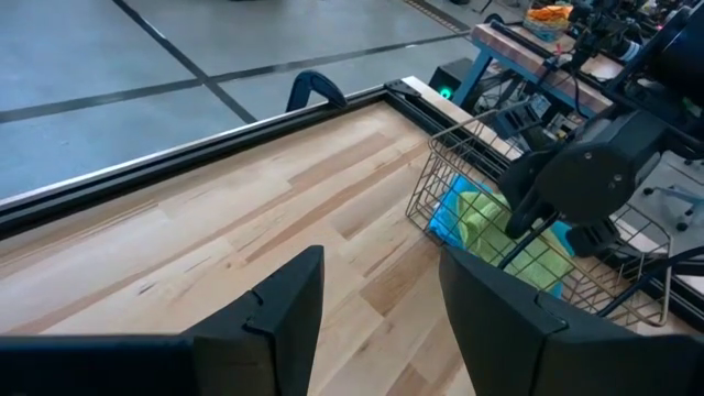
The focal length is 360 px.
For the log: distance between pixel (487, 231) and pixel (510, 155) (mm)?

298 mm

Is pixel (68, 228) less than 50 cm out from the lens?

Yes.

